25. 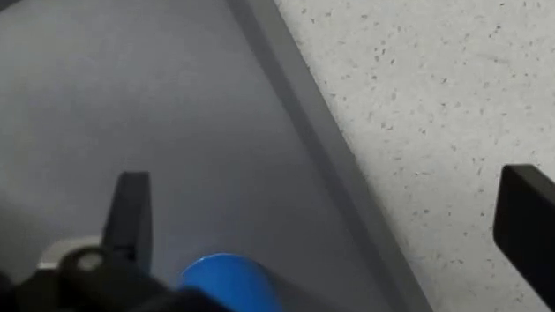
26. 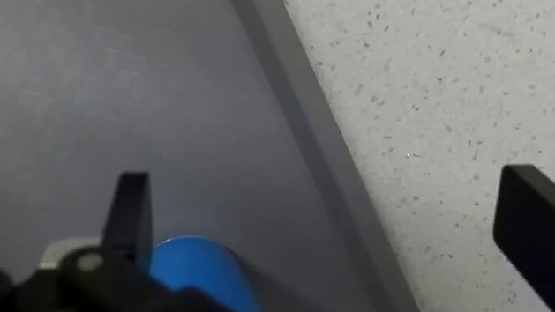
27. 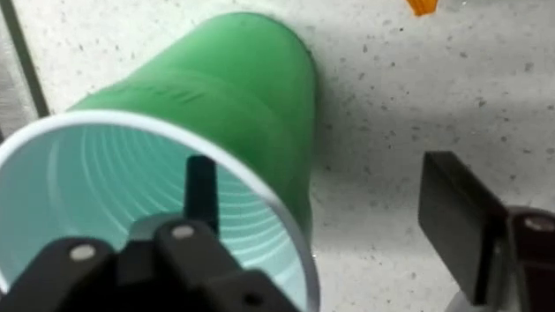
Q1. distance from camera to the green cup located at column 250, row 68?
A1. 19.0 cm.

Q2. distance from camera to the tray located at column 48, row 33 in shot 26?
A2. 28.2 cm.

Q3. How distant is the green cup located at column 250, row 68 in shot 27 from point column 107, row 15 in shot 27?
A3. 9.5 cm.

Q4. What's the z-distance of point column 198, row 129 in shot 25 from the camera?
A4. 33.3 cm.

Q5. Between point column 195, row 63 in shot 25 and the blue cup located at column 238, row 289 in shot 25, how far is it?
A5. 11.4 cm.

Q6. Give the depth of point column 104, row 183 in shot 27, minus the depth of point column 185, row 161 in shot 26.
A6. -10.5 cm.

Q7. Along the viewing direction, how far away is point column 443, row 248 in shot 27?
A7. 16.4 cm.

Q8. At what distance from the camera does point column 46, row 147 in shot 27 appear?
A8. 17.4 cm.

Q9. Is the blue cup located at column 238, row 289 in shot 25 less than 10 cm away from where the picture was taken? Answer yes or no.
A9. No.

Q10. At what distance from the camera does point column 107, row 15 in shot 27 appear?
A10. 25.6 cm.

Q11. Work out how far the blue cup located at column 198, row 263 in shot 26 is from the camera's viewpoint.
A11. 28.6 cm.

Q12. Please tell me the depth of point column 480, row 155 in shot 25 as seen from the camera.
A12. 35.9 cm.

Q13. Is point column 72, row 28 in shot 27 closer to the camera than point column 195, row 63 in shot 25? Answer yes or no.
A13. Yes.

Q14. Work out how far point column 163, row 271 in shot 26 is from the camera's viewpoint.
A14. 28.0 cm.

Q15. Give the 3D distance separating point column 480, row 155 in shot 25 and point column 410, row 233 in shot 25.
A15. 5.6 cm.

